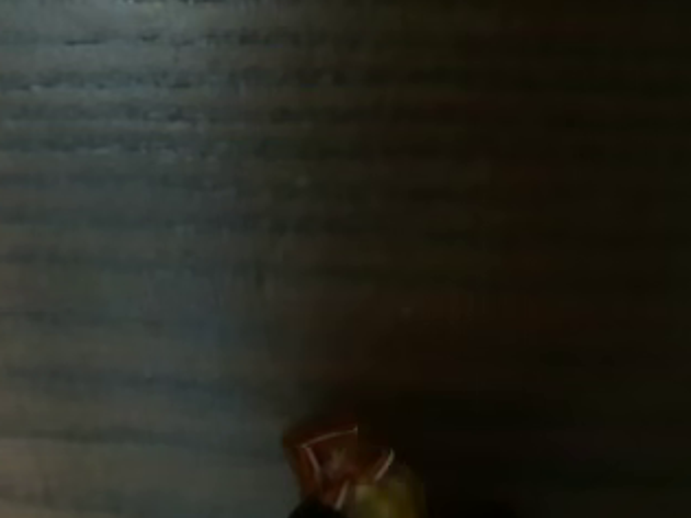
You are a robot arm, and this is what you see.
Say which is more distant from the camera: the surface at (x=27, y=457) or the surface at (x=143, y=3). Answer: surface at (x=27, y=457)
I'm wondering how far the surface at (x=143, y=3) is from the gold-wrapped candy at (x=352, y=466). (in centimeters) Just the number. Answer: 5.3
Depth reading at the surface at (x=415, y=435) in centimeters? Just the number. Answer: 8.7
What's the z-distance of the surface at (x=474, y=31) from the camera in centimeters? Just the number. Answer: 6.9
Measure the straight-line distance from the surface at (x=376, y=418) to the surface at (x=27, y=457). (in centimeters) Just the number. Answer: 4.5
